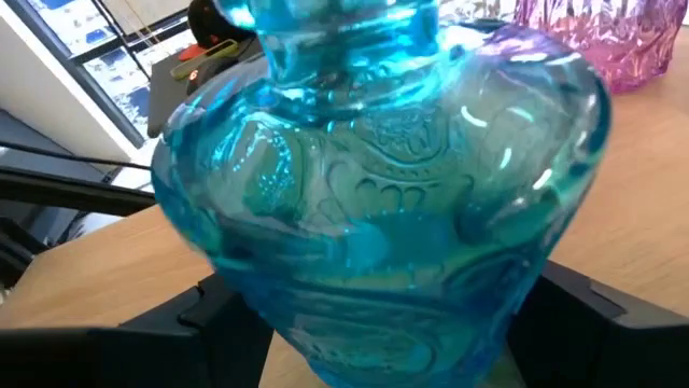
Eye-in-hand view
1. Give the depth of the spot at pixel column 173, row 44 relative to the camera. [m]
Depth: 2.5 m.
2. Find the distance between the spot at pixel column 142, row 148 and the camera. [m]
Somewhere near 3.1 m.
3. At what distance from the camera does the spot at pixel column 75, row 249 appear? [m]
It's roughly 0.2 m from the lens.
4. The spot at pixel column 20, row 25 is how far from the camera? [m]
Around 2.4 m.
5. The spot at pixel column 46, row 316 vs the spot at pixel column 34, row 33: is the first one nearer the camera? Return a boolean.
True
